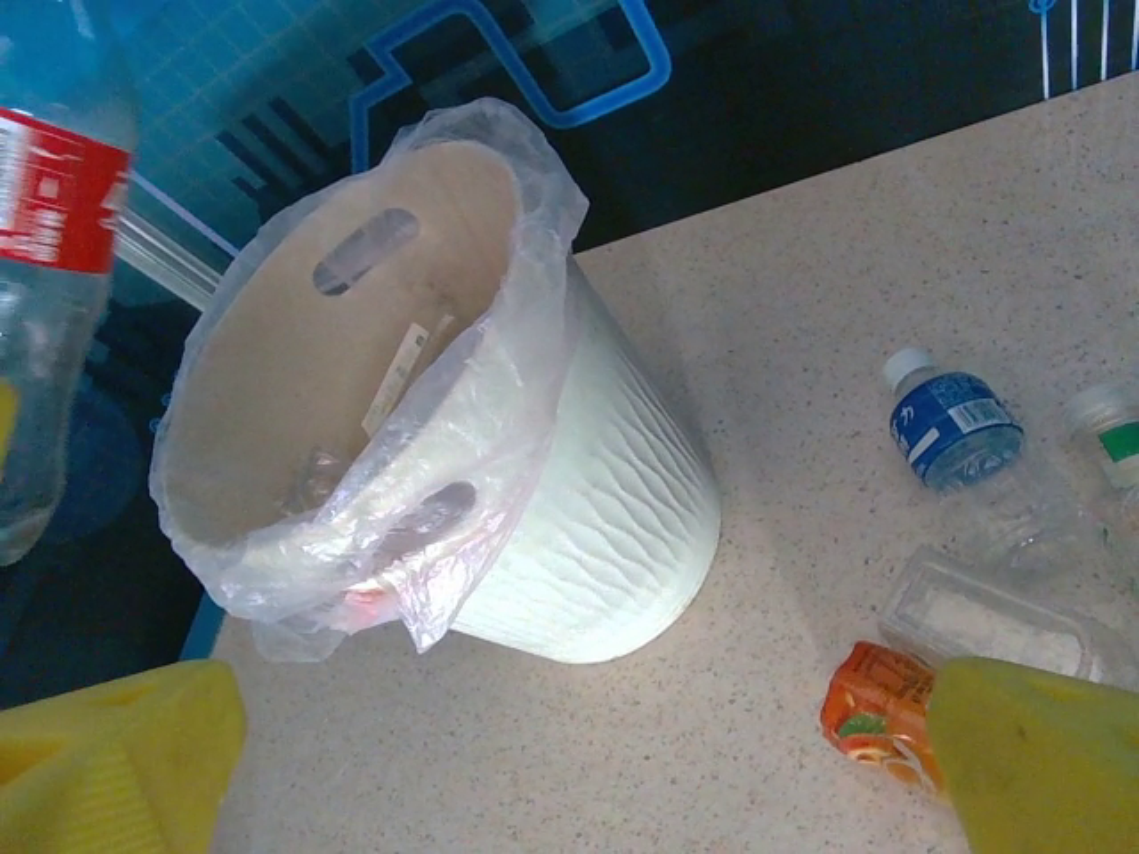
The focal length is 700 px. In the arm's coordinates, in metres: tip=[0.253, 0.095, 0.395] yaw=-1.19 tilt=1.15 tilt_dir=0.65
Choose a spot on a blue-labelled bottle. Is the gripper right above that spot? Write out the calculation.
Blue-labelled bottle: pixel (954, 431)
Where the gripper would land: below the picture
Offset right in the picture ≈ 0.069 m
Offset up in the picture ≈ 0.210 m
Picture right, in the arm's axes = (cos(yaw), sin(yaw)) = (cos(-1.19), sin(-1.19)) = (0.372, -0.928)
Picture up, in the arm's axes = (-sin(yaw), cos(yaw)) = (0.928, 0.372)
Move = offset right × picture right + offset up × picture up = 0.069 × (0.372, -0.928) + 0.210 × (0.928, 0.372) = (0.221, 0.014) m
Goal = tip + move = (0.253, 0.095) + (0.221, 0.014) = (0.474, 0.109) m
Length of the move = √(0.221² + 0.014²) = 0.221 m
Lined up (within 0.02 m)? 0.221 ≥ 0.02, so no
